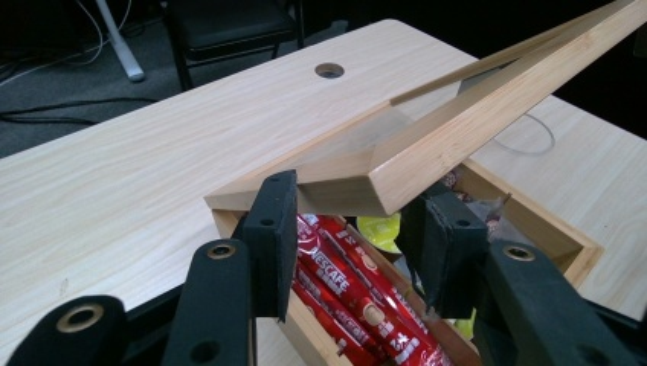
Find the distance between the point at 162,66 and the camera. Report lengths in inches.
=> approx. 67.3 inches
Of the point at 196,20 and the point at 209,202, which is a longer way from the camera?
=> the point at 196,20
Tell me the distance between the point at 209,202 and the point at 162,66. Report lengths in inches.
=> approx. 68.3 inches
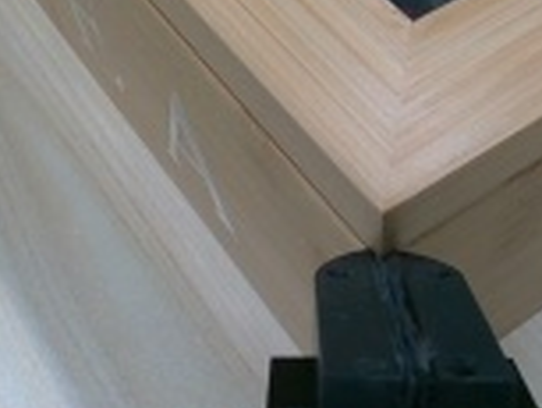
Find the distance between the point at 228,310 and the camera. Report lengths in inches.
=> approx. 7.3 inches
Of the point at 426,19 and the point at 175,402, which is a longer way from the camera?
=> the point at 175,402
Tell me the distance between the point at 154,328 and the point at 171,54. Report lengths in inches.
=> approx. 3.0 inches
